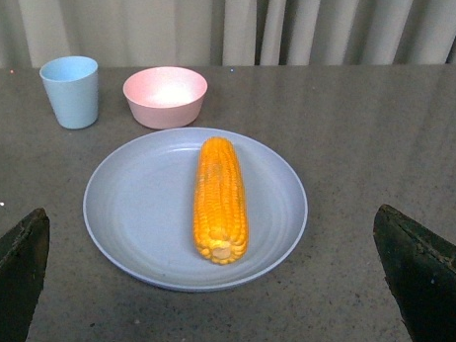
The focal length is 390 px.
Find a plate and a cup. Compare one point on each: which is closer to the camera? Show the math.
Plate: at (138, 213), depth ≈ 40.6 cm
Cup: at (71, 91), depth ≈ 50.5 cm
Compare the depths: 40.6 < 50.5
Answer: plate
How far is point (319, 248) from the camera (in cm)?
37.3
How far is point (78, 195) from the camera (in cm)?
43.9
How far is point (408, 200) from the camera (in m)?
0.429
